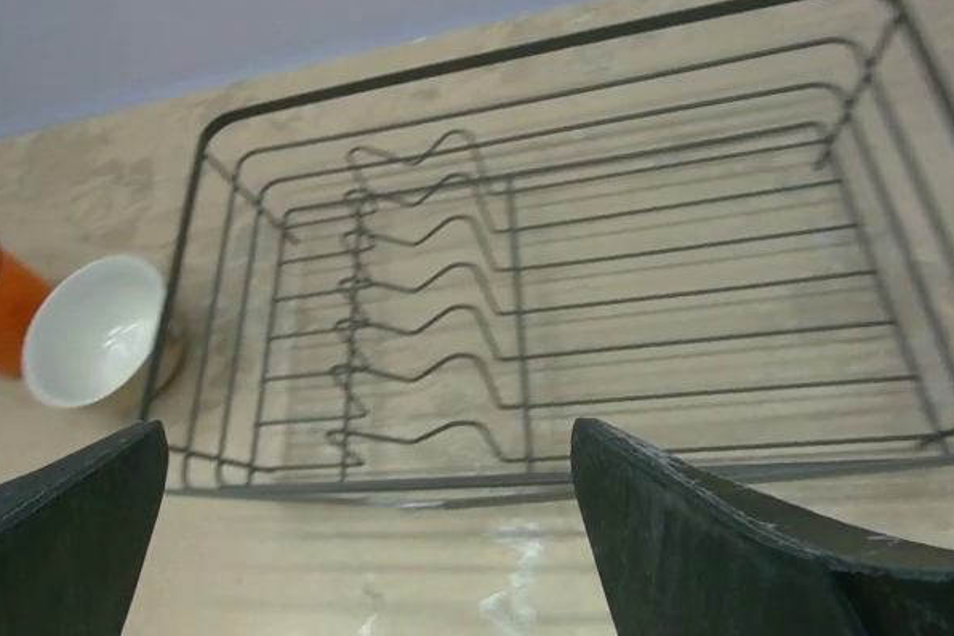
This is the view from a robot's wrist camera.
As viewed by the camera, the gripper fingers sit, relative to the dish rack at (652, 223), on the left.
The white bowl at (95, 324) reaches the dish rack at (652, 223) after moving, by the camera's directions, 392 millimeters right, 73 millimeters up and 79 millimeters back.
